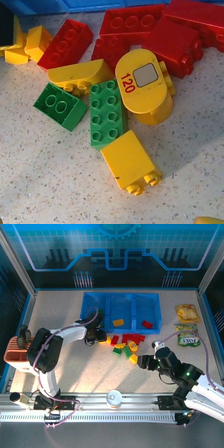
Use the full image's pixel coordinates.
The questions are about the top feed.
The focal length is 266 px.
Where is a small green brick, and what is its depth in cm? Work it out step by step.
Pixel: (60, 105)
Opposite edges: (52, 118), (70, 93)
Size in pixels = √((70 − 52)² + (118 − 93)²) = 31 px
Real size ≈ 3.1 cm
Depth = focal length × real size ÷ size in pixels = 266 × 3.1 ÷ 31 = 26.6 cm
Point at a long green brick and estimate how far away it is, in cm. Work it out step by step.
Pixel: (107, 112)
Opposite edges: (90, 115), (127, 114)
Size in pixels = √((127 − 90)² + (115 − 114)²) = 37 px
Real size ≈ 3.5 cm
Depth = focal length × real size ÷ size in pixels = 266 × 3.5 ÷ 37 = 25.2 cm
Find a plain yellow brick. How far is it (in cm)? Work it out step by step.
Pixel: (130, 161)
Opposite edges: (114, 176), (147, 154)
Size in pixels = √((147 − 114)² + (176 − 154)²) = 40 px
Real size ≈ 3.1 cm
Depth = focal length × real size ÷ size in pixels = 266 × 3.1 ÷ 40 = 20.6 cm
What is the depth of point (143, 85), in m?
0.223
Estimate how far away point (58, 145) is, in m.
0.280
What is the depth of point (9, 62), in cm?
34.1
